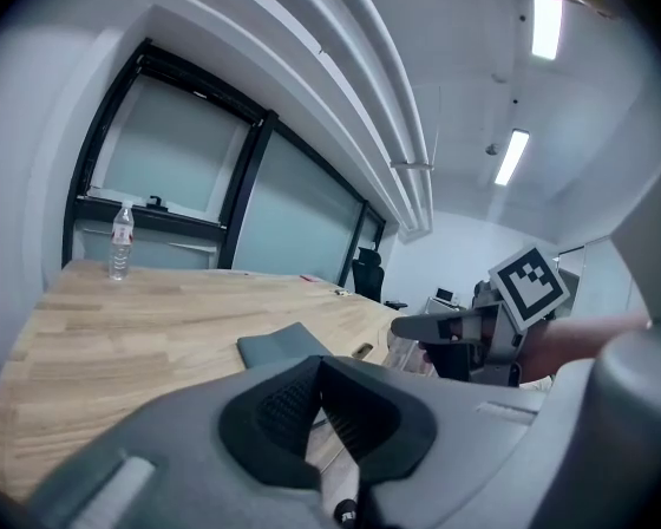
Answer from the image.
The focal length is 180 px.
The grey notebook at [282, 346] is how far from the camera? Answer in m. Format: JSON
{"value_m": 0.34}

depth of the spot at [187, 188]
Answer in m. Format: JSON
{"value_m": 0.82}

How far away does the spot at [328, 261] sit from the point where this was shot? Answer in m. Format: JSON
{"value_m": 2.22}

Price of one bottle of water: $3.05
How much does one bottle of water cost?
One bottle of water costs $3.05.

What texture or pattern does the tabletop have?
Light wood grain in joined strips

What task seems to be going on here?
Someone seems to be using hand-held or hand-worn grippers to handle things at a table.

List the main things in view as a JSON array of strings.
["wooden table", "plastic bottle", "flat grey item", "windows with dark frames", "ceiling pipes", "ceiling lights", "black office chair", "gripper", "square black and white marker", "person's arm"]

